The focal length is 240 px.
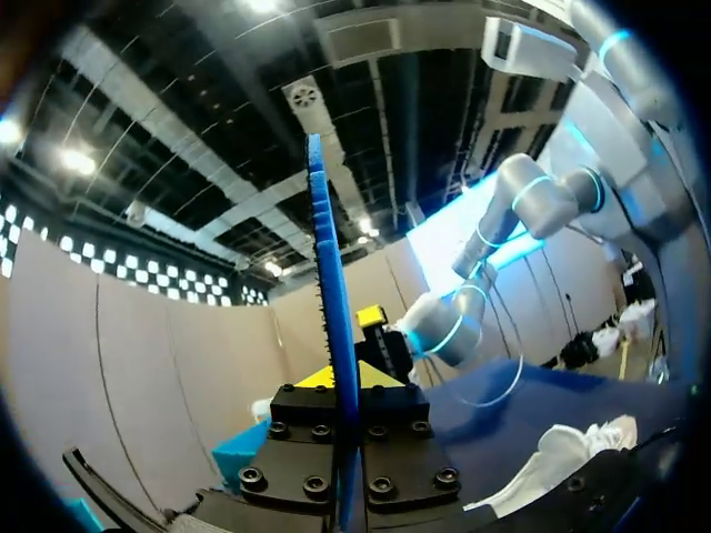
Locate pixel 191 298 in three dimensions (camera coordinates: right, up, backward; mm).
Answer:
(-4506, -729, -5404)

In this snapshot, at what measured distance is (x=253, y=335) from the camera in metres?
2.581

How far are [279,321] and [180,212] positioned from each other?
13.912 feet

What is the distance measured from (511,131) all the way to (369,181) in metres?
4.299

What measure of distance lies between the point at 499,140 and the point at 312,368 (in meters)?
6.747

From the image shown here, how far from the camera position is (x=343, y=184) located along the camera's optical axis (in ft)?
17.501

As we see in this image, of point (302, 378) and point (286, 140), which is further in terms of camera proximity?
point (286, 140)

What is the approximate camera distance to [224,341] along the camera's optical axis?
216.1 centimetres

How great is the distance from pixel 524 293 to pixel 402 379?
2173 millimetres

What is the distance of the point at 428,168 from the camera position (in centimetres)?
545.0

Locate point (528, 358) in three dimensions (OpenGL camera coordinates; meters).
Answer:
(1.674, -0.825, -1.680)

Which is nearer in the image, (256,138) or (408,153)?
(256,138)

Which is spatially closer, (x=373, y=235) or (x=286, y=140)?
(x=286, y=140)

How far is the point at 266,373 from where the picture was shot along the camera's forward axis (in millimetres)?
2489

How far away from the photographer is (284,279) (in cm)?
731.2

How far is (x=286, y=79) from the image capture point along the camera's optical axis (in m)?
2.854

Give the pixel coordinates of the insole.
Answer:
(330,322)

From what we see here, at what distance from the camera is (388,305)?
2341 millimetres
